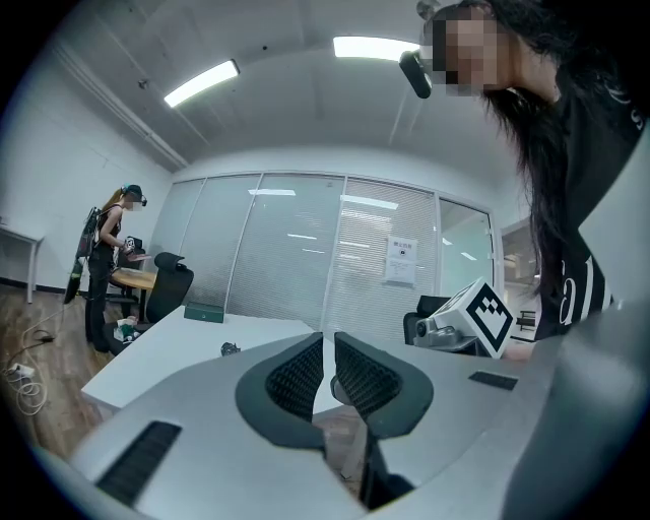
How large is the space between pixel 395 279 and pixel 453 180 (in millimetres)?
1587

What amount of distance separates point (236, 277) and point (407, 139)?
2819 mm

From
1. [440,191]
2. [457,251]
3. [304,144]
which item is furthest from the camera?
[304,144]

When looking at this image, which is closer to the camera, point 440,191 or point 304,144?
point 440,191

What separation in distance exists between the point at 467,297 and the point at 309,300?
1376mm

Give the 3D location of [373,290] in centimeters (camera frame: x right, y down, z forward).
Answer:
(43.5, 30.3, 138.2)

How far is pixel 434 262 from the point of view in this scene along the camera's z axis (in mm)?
1377

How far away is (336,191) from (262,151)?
4.230 feet

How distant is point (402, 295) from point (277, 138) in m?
2.58

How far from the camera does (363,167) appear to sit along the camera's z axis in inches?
64.80

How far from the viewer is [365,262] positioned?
1.44 metres

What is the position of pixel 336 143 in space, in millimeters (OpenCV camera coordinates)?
(131, -1513, 1737)

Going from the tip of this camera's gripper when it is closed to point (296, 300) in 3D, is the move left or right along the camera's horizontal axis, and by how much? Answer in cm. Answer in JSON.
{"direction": "left", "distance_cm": 30.1}

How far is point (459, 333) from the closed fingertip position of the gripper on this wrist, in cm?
12.3

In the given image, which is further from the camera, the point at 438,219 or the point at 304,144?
the point at 304,144

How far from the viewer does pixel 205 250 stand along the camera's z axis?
5.281 feet

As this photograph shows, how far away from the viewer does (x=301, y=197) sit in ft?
5.33

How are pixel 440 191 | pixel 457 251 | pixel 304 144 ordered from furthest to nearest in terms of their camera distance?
1. pixel 304 144
2. pixel 440 191
3. pixel 457 251

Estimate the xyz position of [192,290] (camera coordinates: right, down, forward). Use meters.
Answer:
(-1.672, 0.405, 1.531)

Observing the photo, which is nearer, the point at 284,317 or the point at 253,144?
the point at 284,317

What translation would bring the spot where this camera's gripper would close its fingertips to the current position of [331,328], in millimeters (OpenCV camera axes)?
(38, 598, 1239)

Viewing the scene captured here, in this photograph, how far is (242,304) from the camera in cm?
145.2

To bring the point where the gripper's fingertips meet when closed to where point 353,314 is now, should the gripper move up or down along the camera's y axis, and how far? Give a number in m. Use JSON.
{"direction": "down", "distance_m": 0.463}

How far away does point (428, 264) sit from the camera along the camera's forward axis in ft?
4.52

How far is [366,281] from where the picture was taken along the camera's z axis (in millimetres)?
1404

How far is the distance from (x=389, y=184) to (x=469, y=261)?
1.27m

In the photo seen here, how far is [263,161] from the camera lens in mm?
1776
